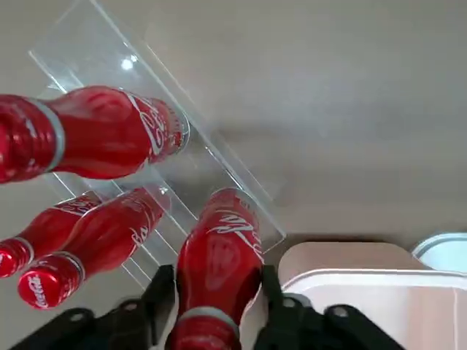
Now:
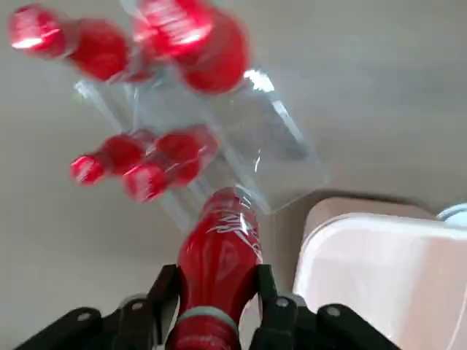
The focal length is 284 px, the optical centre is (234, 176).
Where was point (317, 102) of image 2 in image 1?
[273, 145]
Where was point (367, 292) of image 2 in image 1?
hidden
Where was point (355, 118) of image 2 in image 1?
[314, 158]
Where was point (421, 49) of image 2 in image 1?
[369, 84]
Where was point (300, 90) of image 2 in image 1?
[254, 134]
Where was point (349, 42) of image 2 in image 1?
[296, 83]
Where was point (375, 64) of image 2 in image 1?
[326, 102]
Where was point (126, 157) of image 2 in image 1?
[54, 236]
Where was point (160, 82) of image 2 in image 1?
hidden
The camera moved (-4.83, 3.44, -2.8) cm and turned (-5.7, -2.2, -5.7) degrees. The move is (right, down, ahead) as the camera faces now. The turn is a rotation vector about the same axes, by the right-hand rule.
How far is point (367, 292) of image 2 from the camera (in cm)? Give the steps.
In image 1: hidden, so can't triangulate
Estimated depth ≈ 49.6 cm
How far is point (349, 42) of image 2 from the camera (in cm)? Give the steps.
In image 1: (296, 83)
Lens distortion: small
With the camera's turn undone = (296, 83) rotated by (5.7, 2.2, 5.7) degrees = (321, 57)
Disparity in x = 321 − 349 = -28 px
Pixels from centre = 321 − 234 = 87 px
Depth = (focal length × move right − pixels from centre × move ahead) ÷ disparity = (284 × (-4.83) − 87 × (-2.8)) ÷ (-28) = (-1371.72 − (-243.6)) ÷ (-28) = -1128.12 ÷ (-28) = 40.3 cm
